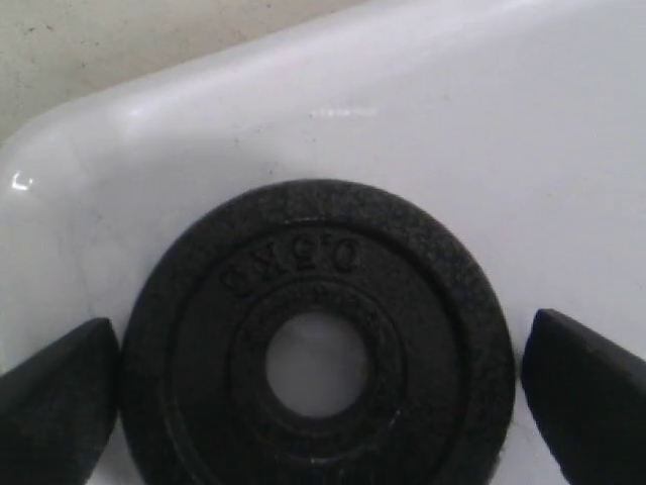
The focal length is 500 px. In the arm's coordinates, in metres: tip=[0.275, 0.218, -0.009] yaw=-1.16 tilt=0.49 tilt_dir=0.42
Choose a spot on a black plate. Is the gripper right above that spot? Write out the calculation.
Black plate: pixel (317, 343)
Spot straight below the gripper: (327, 360)
Offset right in the image ≈ -0.002 m
Offset up in the image ≈ 0.004 m
Image right, in the arm's axes = (cos(yaw), sin(yaw)) = (cos(-1.16), sin(-1.16)) = (0.399, -0.917)
Image up, in the arm's axes = (-sin(yaw), cos(yaw)) = (0.917, 0.399)
Move = offset right × image right + offset up × image up = -0.002 × (0.399, -0.917) + 0.004 × (0.917, 0.399) = (0.003, 0.003) m
New position = tip + move = (0.275, 0.218) + (0.003, 0.003) = (0.278, 0.221) m
Length of the move = √(0.003² + 0.003²) = 0.004 m
Lined up (within 0.02 m)? 0.004 < 0.02, so yes
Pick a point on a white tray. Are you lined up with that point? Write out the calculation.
White tray: pixel (405, 122)
Spot straight below the gripper: (327, 360)
Offset right in the image ≈ 0.020 m
Offset up in the image ≈ 0.060 m
Image right, in the arm's axes = (cos(yaw), sin(yaw)) = (cos(-1.16), sin(-1.16)) = (0.399, -0.917)
Image up, in the arm's axes = (-sin(yaw), cos(yaw)) = (0.917, 0.399)
Move = offset right × image right + offset up × image up = 0.020 × (0.399, -0.917) + 0.060 × (0.917, 0.399) = (0.063, 0.006) m
New position = tip + move = (0.275, 0.218) + (0.063, 0.006) = (0.338, 0.224) m
Length of the move = √(0.063² + 0.006²) = 0.063 m
Lined up (within 0.02 m)? 0.063 ≥ 0.02, so no
